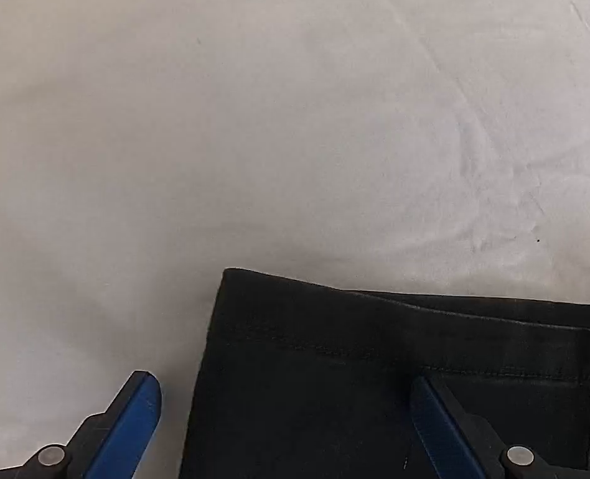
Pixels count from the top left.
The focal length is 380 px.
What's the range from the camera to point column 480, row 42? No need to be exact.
0.21 meters
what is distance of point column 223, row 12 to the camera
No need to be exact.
0.20 meters
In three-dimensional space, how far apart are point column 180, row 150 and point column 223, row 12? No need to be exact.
0.10 meters
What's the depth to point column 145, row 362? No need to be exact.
0.15 meters
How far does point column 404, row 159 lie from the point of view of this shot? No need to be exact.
0.18 meters
